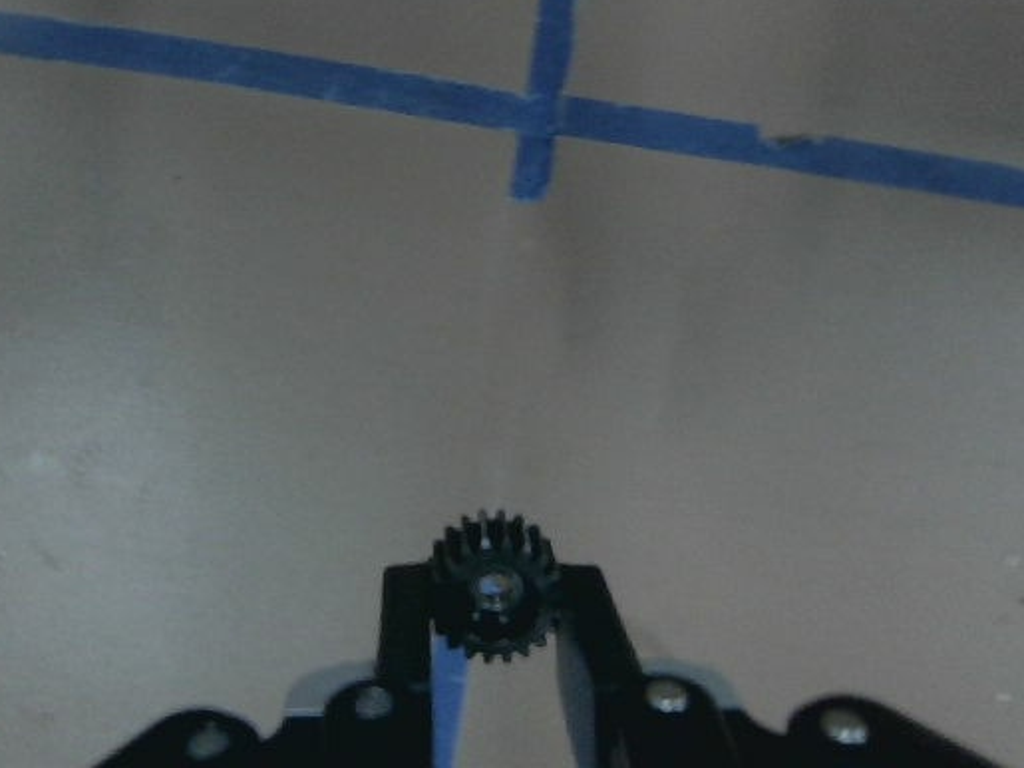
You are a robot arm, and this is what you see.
Side to side, the width of the small black gear is about 2.0 centimeters.
The distance between the lens and the small black gear is 15.1 centimeters.
